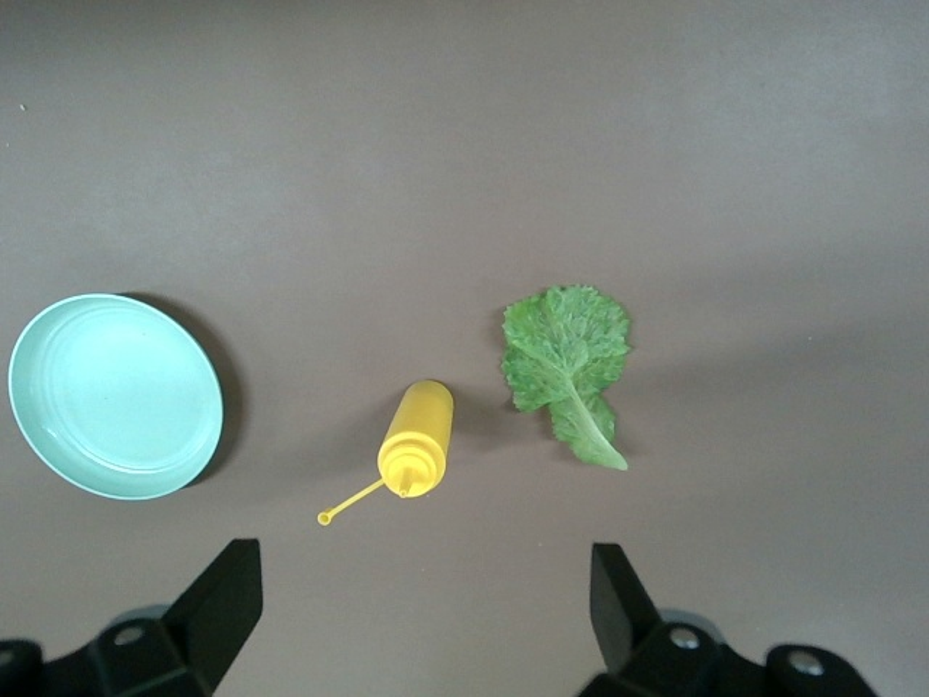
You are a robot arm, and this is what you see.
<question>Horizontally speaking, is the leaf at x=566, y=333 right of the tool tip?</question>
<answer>Yep</answer>
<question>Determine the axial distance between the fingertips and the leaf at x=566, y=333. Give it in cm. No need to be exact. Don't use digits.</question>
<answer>Thirty-three centimetres</answer>
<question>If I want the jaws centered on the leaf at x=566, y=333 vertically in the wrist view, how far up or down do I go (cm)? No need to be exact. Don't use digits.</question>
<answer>Up by four centimetres</answer>
